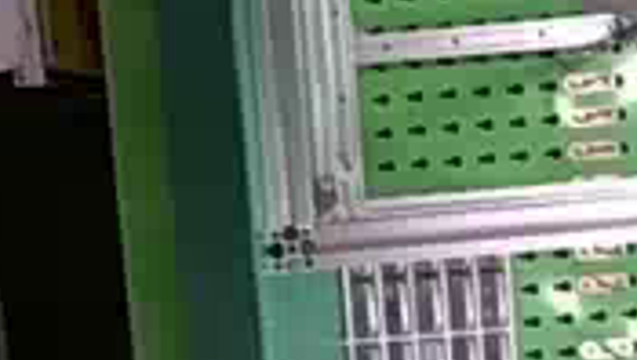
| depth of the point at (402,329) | 1.017 meters |
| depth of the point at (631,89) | 1.152 meters |
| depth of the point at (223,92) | 0.306 meters |
